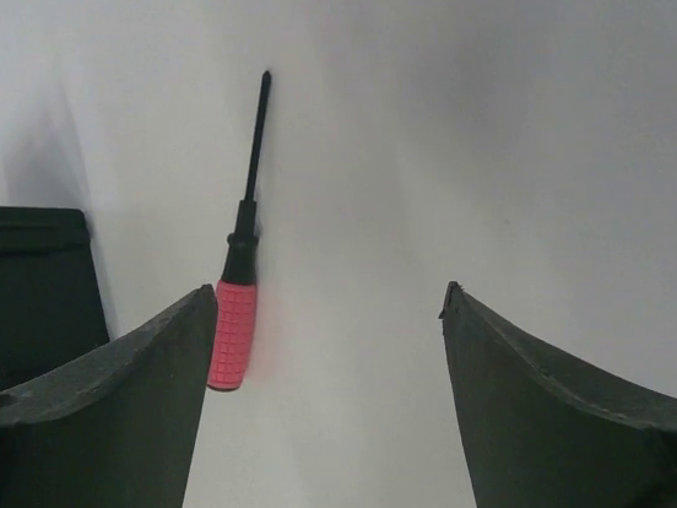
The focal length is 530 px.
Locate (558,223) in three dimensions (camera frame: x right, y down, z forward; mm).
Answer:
(73, -10, 176)

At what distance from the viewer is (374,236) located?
0.219 metres

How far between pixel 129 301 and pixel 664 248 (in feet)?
0.941

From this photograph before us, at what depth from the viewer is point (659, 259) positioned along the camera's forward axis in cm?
15.9

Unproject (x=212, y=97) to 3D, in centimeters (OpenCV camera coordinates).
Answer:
(-6.6, -8.2, 27.3)

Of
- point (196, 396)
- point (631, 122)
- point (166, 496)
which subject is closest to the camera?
point (166, 496)

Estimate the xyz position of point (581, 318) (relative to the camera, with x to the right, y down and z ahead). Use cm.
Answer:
(8.0, 2.1, 17.3)

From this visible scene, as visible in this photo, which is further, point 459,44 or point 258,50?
point 258,50

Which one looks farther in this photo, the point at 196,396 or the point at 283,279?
the point at 283,279

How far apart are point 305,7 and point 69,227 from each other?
0.725 ft

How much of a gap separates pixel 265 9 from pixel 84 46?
0.170m

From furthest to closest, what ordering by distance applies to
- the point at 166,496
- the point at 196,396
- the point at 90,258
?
the point at 90,258
the point at 196,396
the point at 166,496

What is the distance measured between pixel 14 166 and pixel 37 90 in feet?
0.230

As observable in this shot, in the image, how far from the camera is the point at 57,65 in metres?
0.372

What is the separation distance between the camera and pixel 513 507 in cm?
9.3

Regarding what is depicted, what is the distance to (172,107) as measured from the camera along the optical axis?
0.294 metres

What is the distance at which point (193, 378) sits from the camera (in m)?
0.124

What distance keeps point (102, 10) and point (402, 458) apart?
0.319 meters

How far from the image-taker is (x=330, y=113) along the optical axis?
0.751 ft

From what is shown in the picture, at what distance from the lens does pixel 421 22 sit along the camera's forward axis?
7.89 inches

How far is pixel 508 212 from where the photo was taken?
0.609ft

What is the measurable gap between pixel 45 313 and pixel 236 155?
16.4 centimetres

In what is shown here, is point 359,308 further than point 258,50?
No
